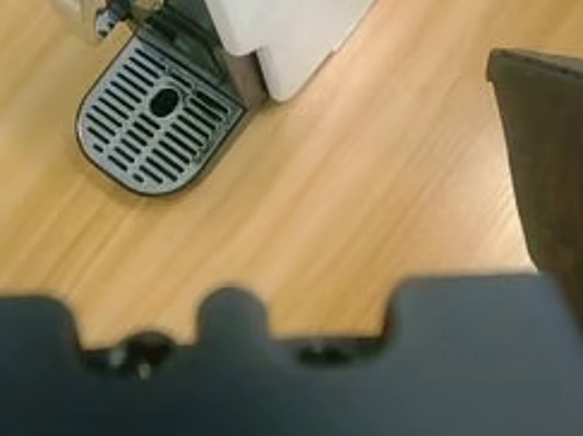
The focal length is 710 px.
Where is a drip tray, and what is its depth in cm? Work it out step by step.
Location: (154, 120)
Opposite edges: (98, 80), (208, 162)
Apparent size = sqrt((208 - 98)^2 + (162 - 80)^2) = 137 px
True size ≈ 8.1 cm
Distance from the camera = focal length * true size / apparent size = 710 * 8.1 / 137 = 42.0 cm
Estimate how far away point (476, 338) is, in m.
0.05
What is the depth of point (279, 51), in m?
0.35
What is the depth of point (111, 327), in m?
0.40
